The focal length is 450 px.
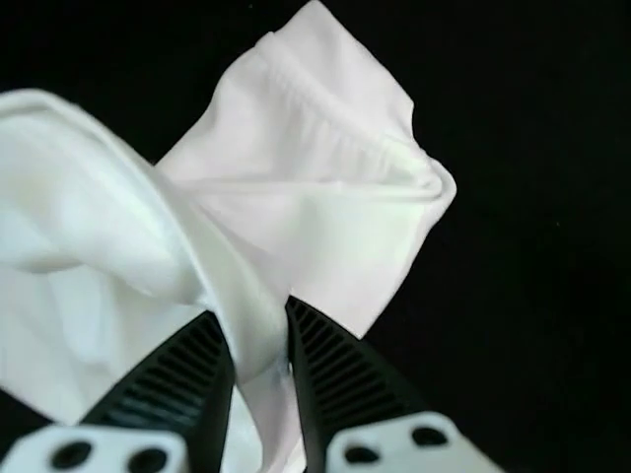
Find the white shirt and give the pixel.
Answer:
(325, 198)

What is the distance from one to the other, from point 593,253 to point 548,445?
0.080 metres

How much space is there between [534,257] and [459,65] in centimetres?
7.9

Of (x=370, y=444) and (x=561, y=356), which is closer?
(x=370, y=444)

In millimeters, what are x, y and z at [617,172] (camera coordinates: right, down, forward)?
(117, -22, 168)

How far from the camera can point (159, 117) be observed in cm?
18.0

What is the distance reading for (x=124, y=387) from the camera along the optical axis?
8.8cm

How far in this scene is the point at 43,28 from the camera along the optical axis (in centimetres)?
18.0

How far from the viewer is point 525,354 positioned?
179 millimetres

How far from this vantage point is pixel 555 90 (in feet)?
0.548

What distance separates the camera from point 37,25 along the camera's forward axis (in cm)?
18.0

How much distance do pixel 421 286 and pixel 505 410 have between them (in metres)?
0.061

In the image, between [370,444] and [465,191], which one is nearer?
[370,444]

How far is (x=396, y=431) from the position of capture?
0.077m

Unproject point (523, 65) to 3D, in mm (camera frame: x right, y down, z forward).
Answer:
(81, -61, 167)

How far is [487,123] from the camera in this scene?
6.72 inches
